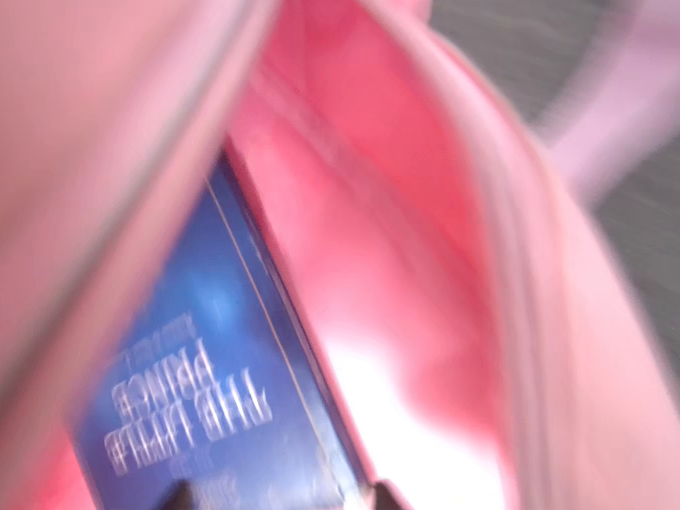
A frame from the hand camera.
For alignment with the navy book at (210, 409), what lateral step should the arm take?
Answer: Looks like 3.6 centimeters left.
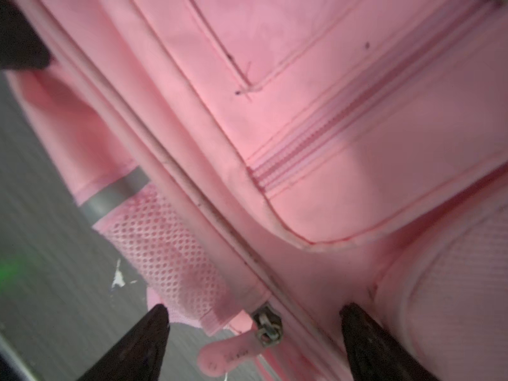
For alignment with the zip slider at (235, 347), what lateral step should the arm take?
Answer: Looks like 1.6 centimeters left.
